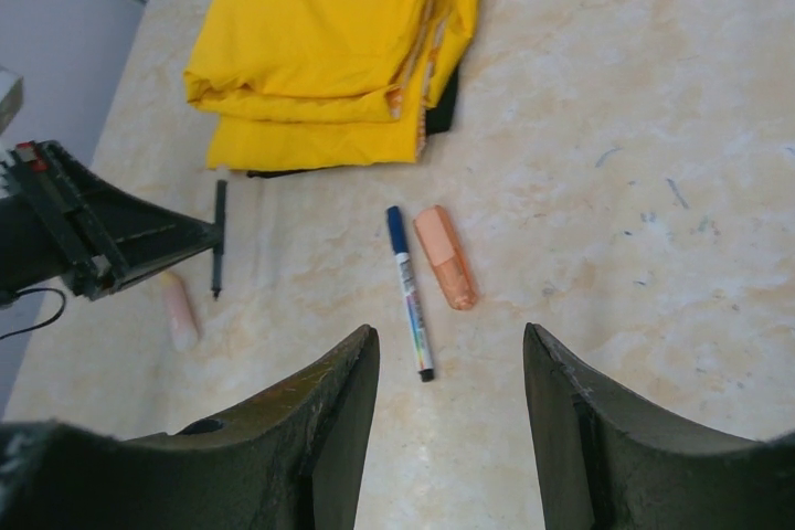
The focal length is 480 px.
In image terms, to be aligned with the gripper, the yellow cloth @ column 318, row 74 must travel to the right.
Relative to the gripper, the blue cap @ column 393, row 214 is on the left.
